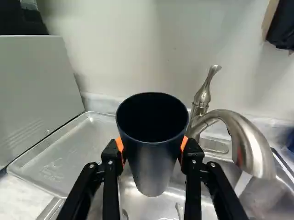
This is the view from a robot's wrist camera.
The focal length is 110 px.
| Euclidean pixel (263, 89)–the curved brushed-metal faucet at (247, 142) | 348 mm. |
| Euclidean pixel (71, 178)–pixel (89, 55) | 428 mm. |
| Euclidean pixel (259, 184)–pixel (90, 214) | 498 mm. |
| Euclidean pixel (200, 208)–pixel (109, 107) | 497 mm. |
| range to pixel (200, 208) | 82 mm. |
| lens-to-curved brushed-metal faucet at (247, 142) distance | 151 mm. |
